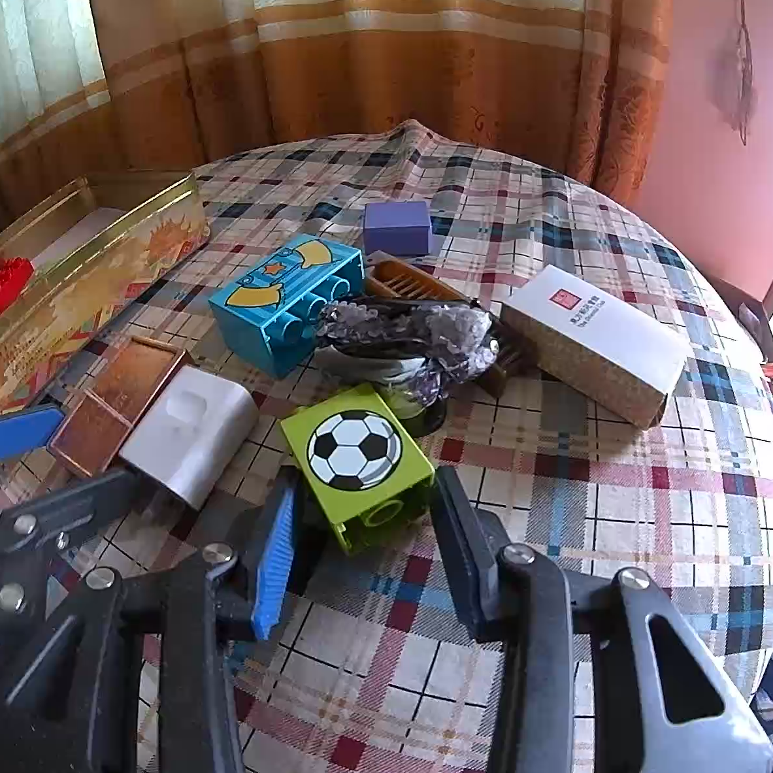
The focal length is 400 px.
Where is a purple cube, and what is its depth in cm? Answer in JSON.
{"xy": [398, 227], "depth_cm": 21.4}
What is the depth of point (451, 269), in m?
0.214
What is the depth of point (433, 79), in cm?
47.6
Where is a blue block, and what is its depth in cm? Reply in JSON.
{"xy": [287, 303], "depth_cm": 15.7}
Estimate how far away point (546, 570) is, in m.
0.068
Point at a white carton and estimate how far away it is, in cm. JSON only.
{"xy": [595, 335], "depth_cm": 13.4}
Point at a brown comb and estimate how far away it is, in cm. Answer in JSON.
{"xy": [412, 283], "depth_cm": 18.3}
